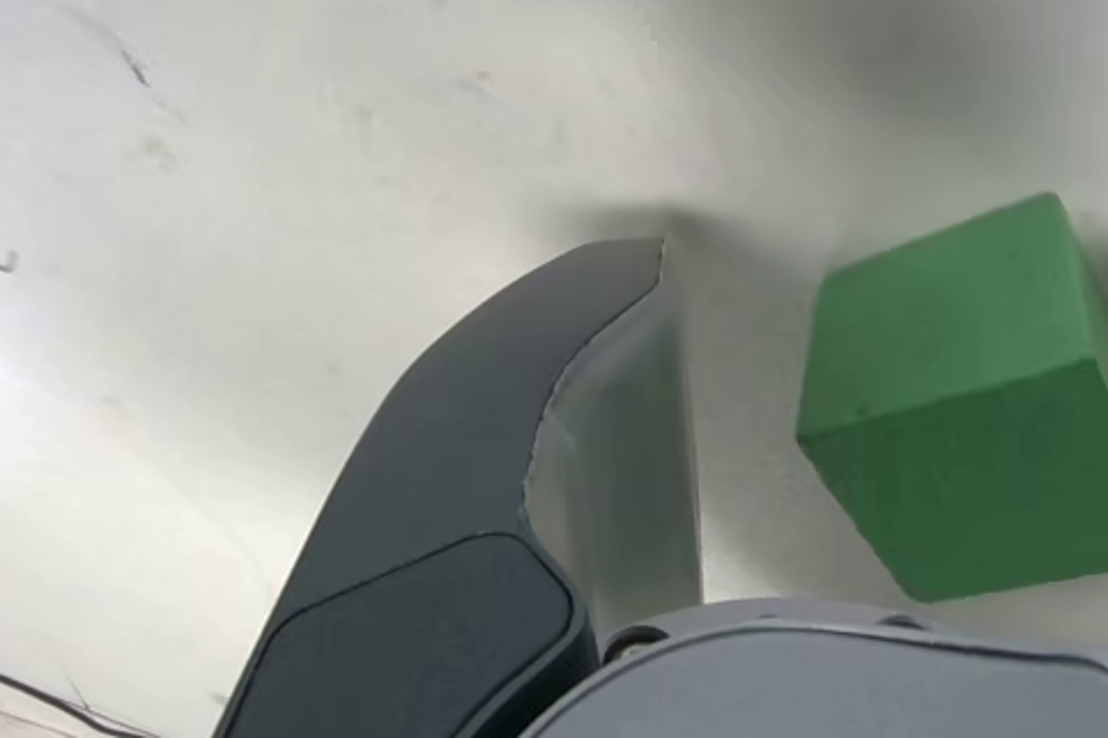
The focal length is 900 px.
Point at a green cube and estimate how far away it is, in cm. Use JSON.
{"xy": [1040, 433], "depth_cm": 11.4}
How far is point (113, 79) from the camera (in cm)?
16.1
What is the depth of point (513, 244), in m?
0.164
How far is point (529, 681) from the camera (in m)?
0.064
